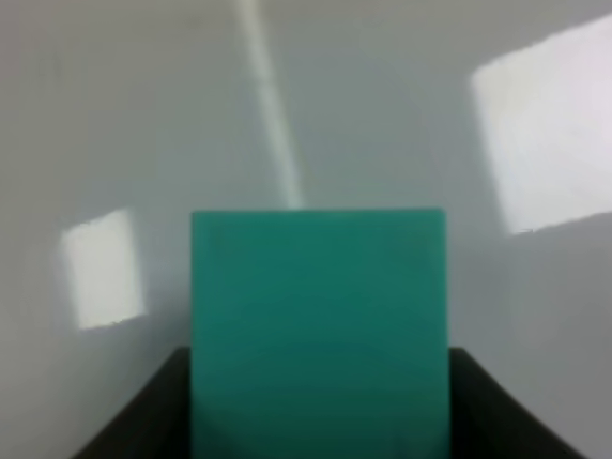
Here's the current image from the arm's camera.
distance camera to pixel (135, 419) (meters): 0.096
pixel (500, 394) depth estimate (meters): 0.104
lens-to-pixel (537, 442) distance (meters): 0.089
